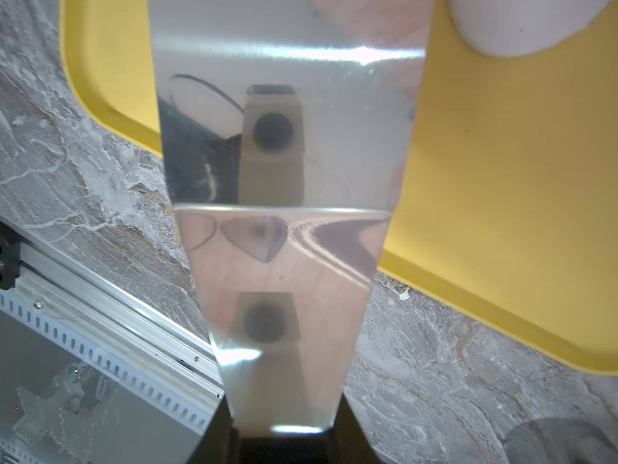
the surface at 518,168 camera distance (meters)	0.149
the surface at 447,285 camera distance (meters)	0.178
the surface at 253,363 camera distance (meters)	0.061
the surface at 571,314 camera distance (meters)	0.177
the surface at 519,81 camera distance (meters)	0.134
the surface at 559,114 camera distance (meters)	0.137
